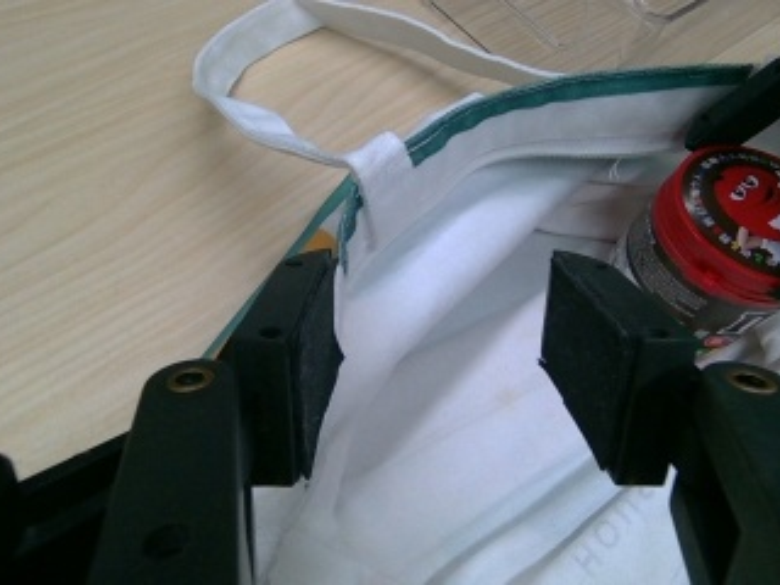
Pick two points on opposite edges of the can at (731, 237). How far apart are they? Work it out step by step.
Actual size ≈ 5.1 cm
Edge pixels: (671, 177), (778, 284)
Size in pixels = √((778 − 671)² + (284 − 177)²) = 151 px
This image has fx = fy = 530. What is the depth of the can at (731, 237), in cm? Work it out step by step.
Distance from the camera = focal length × actual size / size in pixels = 530 × 5.1 / 151 = 17.9 cm
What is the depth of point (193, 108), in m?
0.27
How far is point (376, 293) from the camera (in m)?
0.18
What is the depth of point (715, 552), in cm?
6.7
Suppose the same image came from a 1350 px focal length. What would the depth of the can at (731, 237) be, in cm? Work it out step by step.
Distance from the camera = focal length × actual size / size in pixels = 1350 × 5.1 / 151 = 45.6 cm
